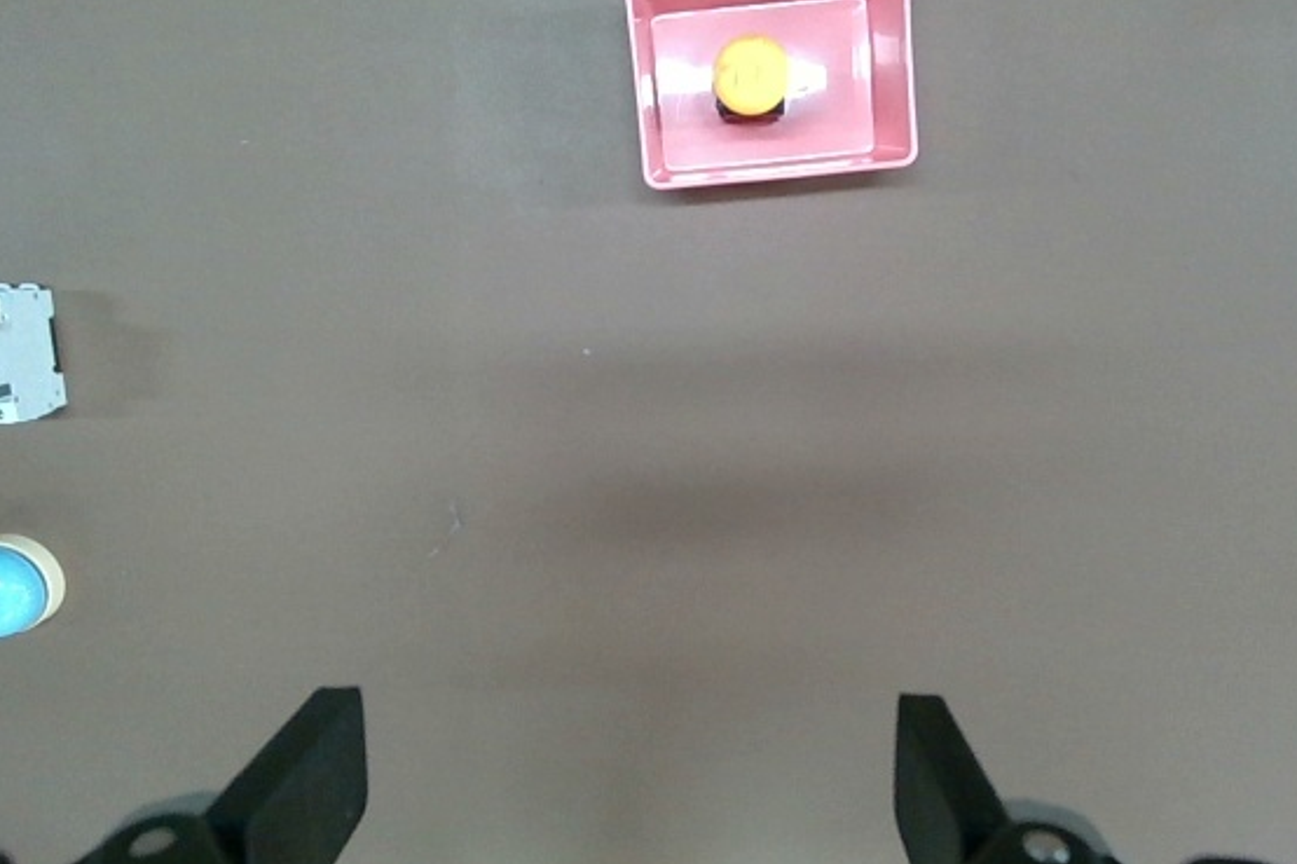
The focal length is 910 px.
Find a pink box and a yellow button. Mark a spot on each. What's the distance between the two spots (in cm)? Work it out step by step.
Pink box: at (836, 8), depth ~ 52.1 cm
Yellow button: at (752, 62), depth ~ 45.7 cm
Gap in the image plane ~ 7.5 cm
Depth gap = 52.1 - 45.7 = 6.4 cm
Distance = sqrt(gap in the image plane**2 + depth gap**2) = sqrt(7.5**2 + 6.4**2) = 9.9 cm
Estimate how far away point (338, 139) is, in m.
0.538
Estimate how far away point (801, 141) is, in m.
0.537
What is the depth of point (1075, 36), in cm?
52.8
